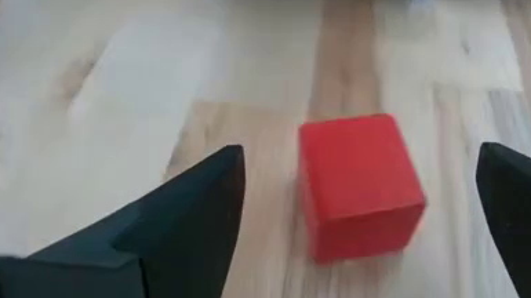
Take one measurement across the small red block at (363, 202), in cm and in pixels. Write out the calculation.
Actual span ≈ 4.0 cm
Edges: (352, 117), (371, 255)
Span in pixels = √((371 − 352)² + (255 − 117)²) = 139 px
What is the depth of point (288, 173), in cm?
14.6
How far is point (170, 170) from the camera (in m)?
0.145
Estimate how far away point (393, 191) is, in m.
0.114
